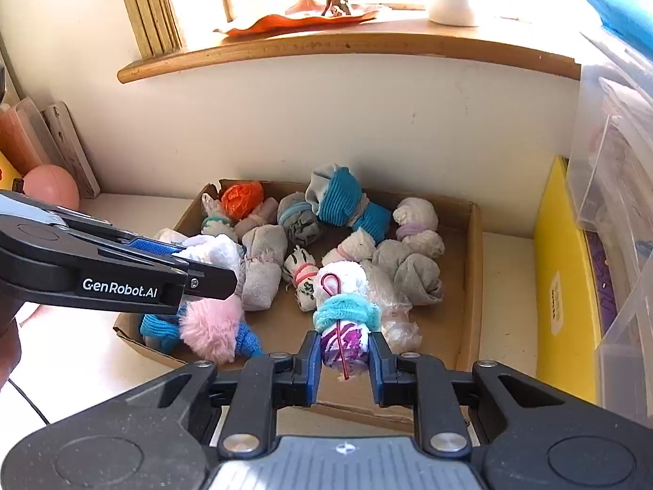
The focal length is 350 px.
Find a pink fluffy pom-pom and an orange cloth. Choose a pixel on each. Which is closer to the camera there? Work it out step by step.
Pink fluffy pom-pom: pixel (209, 326), depth ≈ 25.5 cm
Orange cloth: pixel (240, 198), depth ≈ 36.3 cm
Comparison: 25.5 < 36.3
Answer: pink fluffy pom-pom
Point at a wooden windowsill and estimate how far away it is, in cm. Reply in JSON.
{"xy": [400, 32], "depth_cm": 22.2}
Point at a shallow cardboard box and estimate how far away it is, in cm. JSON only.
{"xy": [450, 326], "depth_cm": 30.0}
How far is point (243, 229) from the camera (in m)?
0.361
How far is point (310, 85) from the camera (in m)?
0.284
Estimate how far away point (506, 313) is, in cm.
30.6
